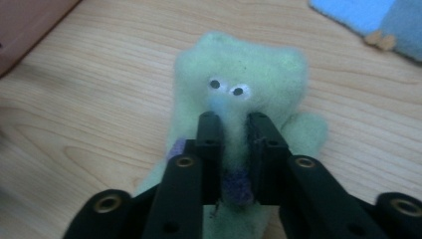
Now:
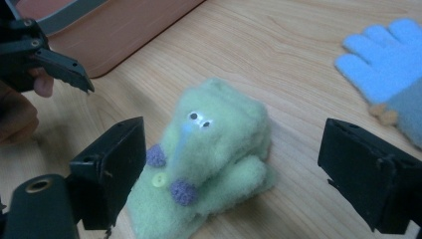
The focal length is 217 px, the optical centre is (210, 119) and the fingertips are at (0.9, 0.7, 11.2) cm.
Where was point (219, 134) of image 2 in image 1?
[262, 99]
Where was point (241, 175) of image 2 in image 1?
[301, 138]
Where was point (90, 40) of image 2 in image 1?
out of view
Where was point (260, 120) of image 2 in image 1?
[303, 71]
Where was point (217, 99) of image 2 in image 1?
[239, 54]
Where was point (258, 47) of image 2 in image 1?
[219, 1]
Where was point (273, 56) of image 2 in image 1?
[241, 8]
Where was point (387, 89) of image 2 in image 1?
[373, 16]
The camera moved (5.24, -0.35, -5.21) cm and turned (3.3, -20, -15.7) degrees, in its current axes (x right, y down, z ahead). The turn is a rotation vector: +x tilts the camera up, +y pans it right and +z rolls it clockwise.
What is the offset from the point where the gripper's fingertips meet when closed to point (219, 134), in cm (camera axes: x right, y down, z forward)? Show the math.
Same point in image 1: (262, 99)
Lens distortion: small
With the camera's turn undone = (262, 99) rotated by (-3.3, 20, 15.7) degrees = (355, 138)
Shift in x = 355 − 219 = 136 px
Pixels from centre = 355 − 210 = 145 px
Depth = (focal length × move right − pixels from centre × move ahead) / shift = (217 × 5.24 − 145 × (-5.21)) / 136 = (1137.08 − (-755.45)) / 136 = 1892.53 / 136 = 13.9 cm
Right of the camera = (x − centre x) × depth / focal length = (219 − 210) × 13.9 / 217 = 0.6 cm
Down from the camera = (y − centre y) × depth / focal length = (134 − 119) × 13.9 / 217 = 1.0 cm
From the fingertips = (right, down, depth) − fingertips = (0.6, 1.0, 13.9) − (0.9, 0.7, 11.2) = (-0.3, 0.3, 2.7) cm
If I closed now, would that point be between the fingertips? no
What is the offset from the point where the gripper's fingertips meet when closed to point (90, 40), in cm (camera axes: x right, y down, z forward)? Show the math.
Same point in image 1: out of view, so can't triangulate
Estimated depth ≈ 25.1 cm
Right of the camera ≈ -14.1 cm
Down from the camera ≈ -9.2 cm
From the fingertips = (right, down, depth) − fingertips = (-14.1, -9.2, 25.1) − (0.9, 0.7, 11.2) = (-15.0, -9.9, 13.9) cm
If I closed now, would that point be between the fingertips? no
